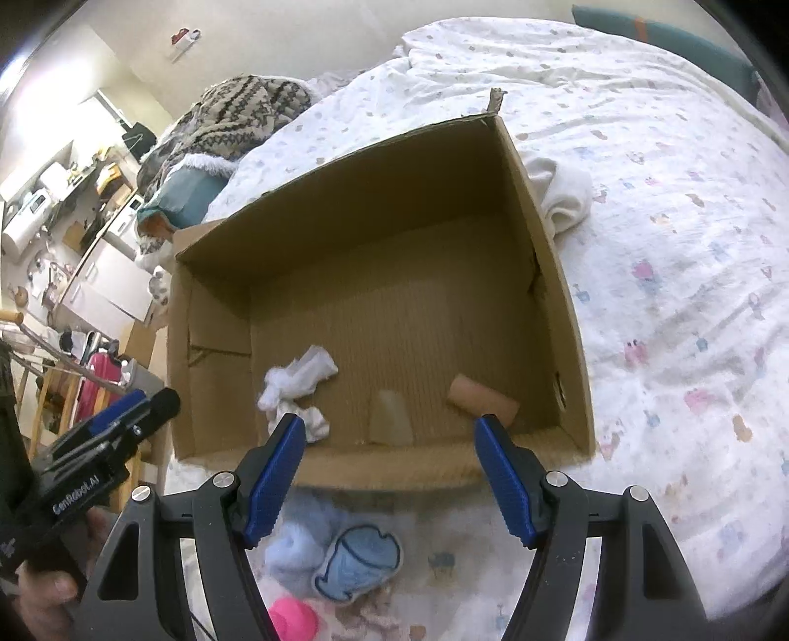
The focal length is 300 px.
The physical width of the tan roll comes out to 1 in.
The white rolled cloth lies at roughly 8 in from the camera.
The open cardboard box appears at a camera distance of 5 in.
The straight-line distance between the white rolled cloth at x=561, y=193 and the tan roll at x=480, y=398 is 7 in.
The nearer to the camera, of the tan roll and the light blue soft toy, is the light blue soft toy.
